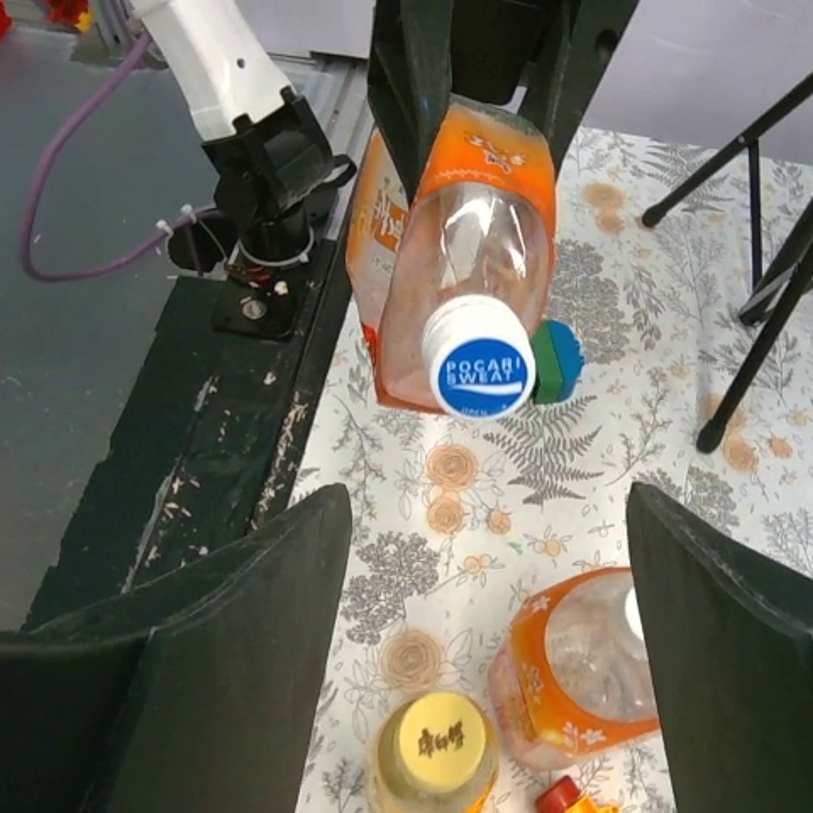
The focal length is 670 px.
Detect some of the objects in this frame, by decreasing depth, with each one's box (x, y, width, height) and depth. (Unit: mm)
- blue and green object: [532, 320, 52, 85]; 546 mm
- green toy block: [530, 322, 34, 83]; 534 mm
- bottle with yellow cap: [368, 691, 130, 122]; 216 mm

